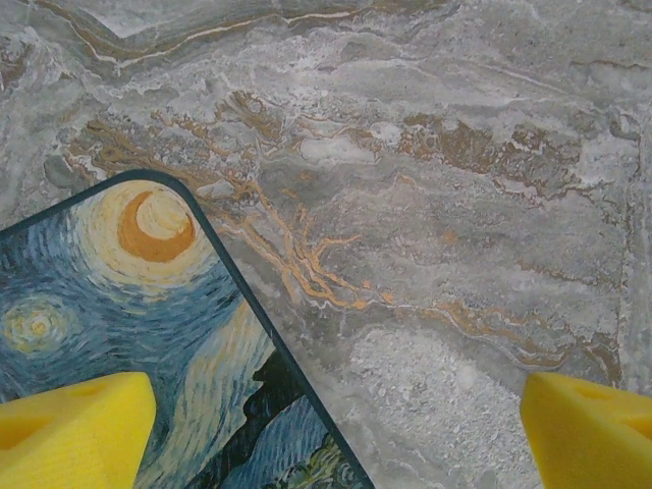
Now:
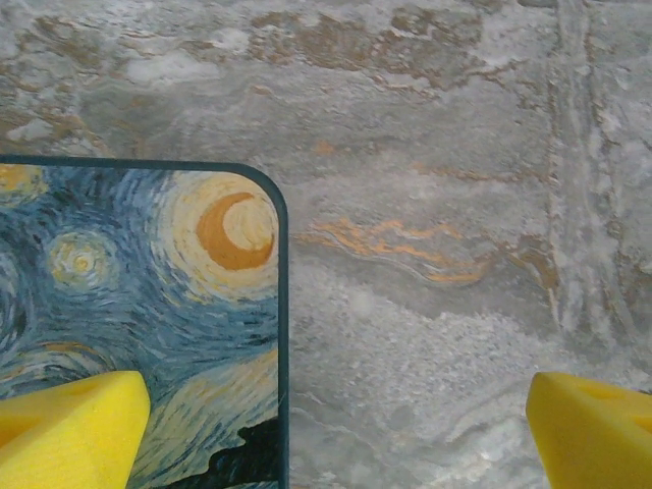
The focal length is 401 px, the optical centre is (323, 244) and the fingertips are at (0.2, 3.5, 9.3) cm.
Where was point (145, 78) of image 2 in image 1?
[314, 156]
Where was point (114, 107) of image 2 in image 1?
[286, 177]
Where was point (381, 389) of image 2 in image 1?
[474, 454]
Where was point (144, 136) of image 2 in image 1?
[308, 206]
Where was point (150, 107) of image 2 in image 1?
[315, 182]
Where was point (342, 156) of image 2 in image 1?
[464, 246]
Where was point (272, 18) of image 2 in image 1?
[421, 119]
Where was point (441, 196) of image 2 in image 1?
[537, 290]
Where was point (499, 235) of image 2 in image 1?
[578, 330]
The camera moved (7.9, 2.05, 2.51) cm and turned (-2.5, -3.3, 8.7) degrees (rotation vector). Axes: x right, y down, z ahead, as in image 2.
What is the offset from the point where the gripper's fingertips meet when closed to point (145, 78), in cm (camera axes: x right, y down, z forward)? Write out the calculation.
In image 1: (314, 156)
Lens distortion: small
Corrected for the turn = (314, 156) rotated by (2.5, 3.3, -8.7) degrees = (322, 138)
Parallax in x = 322 - 145 = 177 px
Pixels from centre = 322 - 323 = -1 px
Depth = (focal length · move right - pixels from centre · move ahead) / parallax = (401 · 7.9 - (-1) · 2.51) / 177 = (3167.9 - (-2.51)) / 177 = 3170.41 / 177 = 17.9 cm
Right of the camera ≈ -8.1 cm
Down from the camera ≈ -7.5 cm
Offset = (right, down, depth) - fingertips = (-8.1, -7.5, 17.9) - (0.2, 3.5, 9.3) = (-8.3, -11.0, 8.6) cm
Between the fingers? no
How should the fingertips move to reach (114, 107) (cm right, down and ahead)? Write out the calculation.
In image 1: (286, 177)
Lens distortion: small
Corrected for the turn = (286, 177) rotated by (2.5, 3.3, -8.7) degrees = (298, 164)
Parallax in x = 298 - 114 = 184 px
Pixels from centre = 298 - 323 = -25 px
Depth = (focal length · move right - pixels from centre · move ahead) / parallax = (401 · 7.9 - (-25) · 2.51) / 184 = (3167.9 - (-62.75)) / 184 = 3230.65 / 184 = 17.6 cm
Right of the camera ≈ -9.3 cm
Down from the camera ≈ -6.1 cm
Offset = (right, down, depth) - fingertips = (-9.3, -6.1, 17.6) - (0.2, 3.5, 9.3) = (-9.5, -9.6, 8.3) cm
Between the fingers? no
